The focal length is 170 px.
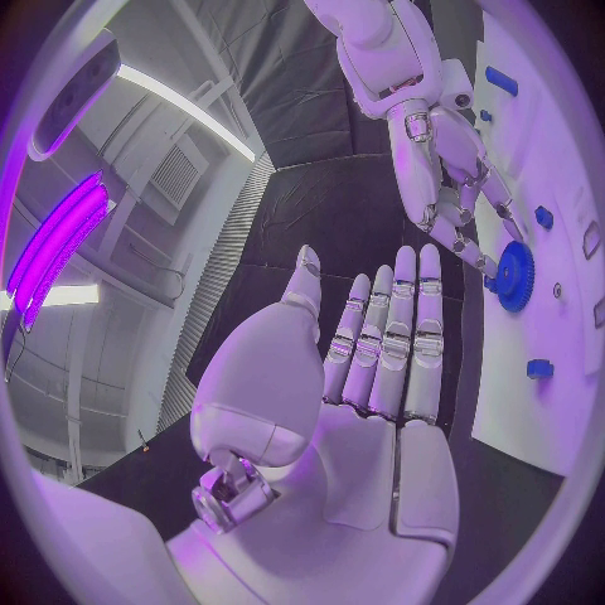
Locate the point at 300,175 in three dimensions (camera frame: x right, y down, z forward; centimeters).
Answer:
(-3.7, -77.7, 114.0)

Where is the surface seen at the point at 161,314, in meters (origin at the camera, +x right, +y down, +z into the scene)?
(-1.490, 0.078, 1.398)

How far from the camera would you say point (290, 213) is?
104.9 centimetres

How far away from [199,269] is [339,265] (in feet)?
4.46

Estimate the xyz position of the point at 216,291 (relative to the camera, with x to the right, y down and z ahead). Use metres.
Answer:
(-0.686, -0.082, 1.201)

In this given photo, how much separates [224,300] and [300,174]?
0.92 metres

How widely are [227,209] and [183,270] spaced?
0.68m

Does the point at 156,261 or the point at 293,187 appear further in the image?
the point at 156,261

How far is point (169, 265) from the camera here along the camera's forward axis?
156.5cm

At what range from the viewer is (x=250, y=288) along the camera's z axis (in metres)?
1.00

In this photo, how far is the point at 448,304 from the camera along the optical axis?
0.55 m

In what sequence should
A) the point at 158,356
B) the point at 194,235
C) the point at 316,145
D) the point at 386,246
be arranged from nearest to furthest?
1. the point at 386,246
2. the point at 316,145
3. the point at 158,356
4. the point at 194,235

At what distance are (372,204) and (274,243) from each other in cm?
60.9

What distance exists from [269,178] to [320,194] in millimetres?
622

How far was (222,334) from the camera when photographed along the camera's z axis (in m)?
0.94

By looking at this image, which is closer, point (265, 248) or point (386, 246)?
point (386, 246)

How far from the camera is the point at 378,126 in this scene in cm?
80.4

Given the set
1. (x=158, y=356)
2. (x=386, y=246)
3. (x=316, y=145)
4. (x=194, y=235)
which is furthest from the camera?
(x=194, y=235)

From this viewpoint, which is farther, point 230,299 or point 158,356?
point 158,356

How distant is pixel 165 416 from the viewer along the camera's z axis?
1.07 meters

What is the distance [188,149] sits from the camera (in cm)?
145.4

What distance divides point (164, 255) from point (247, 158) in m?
1.31

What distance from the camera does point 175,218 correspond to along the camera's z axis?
160.9 cm
